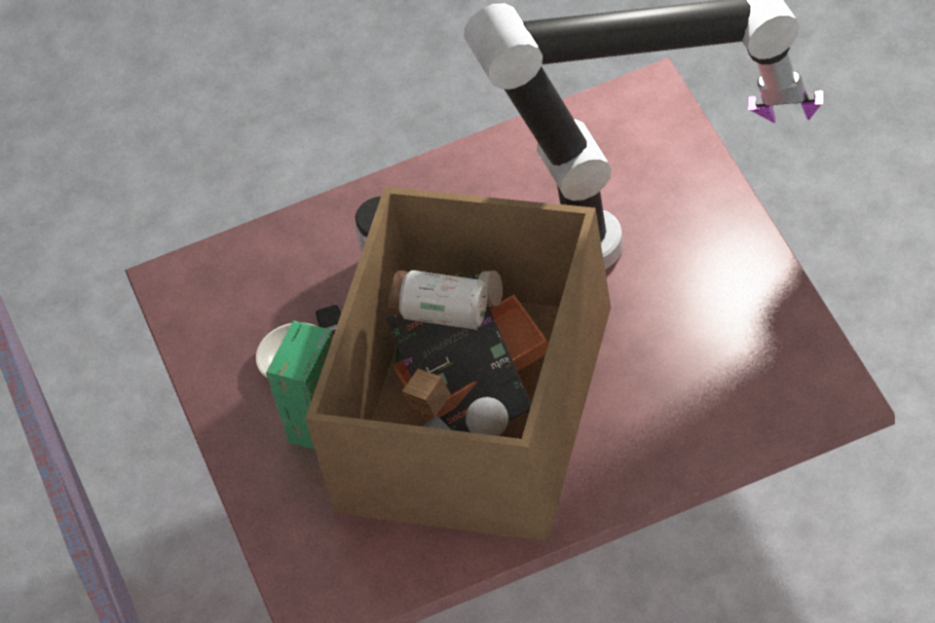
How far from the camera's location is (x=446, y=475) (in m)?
3.673

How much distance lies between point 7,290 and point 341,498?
1.547 m

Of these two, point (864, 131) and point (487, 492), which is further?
point (864, 131)

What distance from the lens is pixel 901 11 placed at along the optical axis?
5269mm

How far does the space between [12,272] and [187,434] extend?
21.19 inches

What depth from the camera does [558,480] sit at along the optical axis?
3766 mm

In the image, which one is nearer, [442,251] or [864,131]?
[442,251]

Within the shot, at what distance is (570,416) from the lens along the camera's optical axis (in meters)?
3.792

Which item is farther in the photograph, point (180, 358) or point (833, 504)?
point (833, 504)

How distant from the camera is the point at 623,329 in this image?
394.5 cm

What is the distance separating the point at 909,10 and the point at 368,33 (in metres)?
1.034

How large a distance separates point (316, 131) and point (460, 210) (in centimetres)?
146.4

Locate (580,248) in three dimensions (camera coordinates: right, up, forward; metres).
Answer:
(0.152, 0.084, 3.761)

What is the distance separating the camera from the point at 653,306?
156.06 inches

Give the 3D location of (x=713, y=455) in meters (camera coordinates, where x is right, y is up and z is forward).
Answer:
(0.333, -0.194, 3.793)

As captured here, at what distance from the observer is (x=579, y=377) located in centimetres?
382.4

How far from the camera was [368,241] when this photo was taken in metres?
3.820

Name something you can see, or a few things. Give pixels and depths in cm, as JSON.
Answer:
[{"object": "jar", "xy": [438, 299], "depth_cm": 376.2}, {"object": "cube", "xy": [426, 392], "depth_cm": 373.2}]
